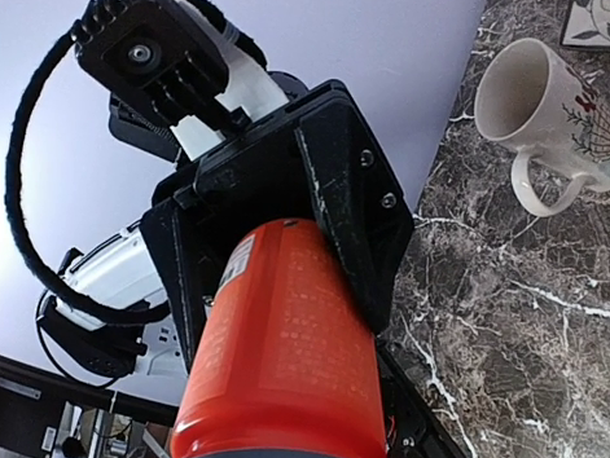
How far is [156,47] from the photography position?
0.130 m

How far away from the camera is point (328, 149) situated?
146mm

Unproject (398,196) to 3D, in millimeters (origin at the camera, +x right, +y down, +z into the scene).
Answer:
(37, -13, 172)

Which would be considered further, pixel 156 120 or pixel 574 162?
pixel 574 162

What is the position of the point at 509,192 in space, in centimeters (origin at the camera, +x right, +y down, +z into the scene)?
(23.9, -4.4, 48.1)

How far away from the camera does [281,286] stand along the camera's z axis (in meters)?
0.118

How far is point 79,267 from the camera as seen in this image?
369 mm

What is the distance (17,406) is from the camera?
28.55 inches

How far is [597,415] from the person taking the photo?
0.284m

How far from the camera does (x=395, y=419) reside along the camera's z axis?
20.63 inches

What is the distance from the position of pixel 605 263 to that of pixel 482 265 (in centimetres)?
17.3

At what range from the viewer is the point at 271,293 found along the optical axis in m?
0.116

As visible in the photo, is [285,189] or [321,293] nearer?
[321,293]

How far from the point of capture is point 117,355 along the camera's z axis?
410 millimetres

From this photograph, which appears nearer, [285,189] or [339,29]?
[285,189]

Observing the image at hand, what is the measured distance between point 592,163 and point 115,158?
60.0cm

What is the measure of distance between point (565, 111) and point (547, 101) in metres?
0.020

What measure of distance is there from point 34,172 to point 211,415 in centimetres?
65.0

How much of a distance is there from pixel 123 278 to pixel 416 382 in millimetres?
380

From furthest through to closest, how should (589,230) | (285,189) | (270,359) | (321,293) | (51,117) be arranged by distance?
(51,117), (589,230), (285,189), (321,293), (270,359)

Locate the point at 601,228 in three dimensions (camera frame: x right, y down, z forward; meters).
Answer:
(0.270, -0.003, 0.343)

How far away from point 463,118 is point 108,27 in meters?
0.587

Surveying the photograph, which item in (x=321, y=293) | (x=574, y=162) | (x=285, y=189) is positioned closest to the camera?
(x=321, y=293)
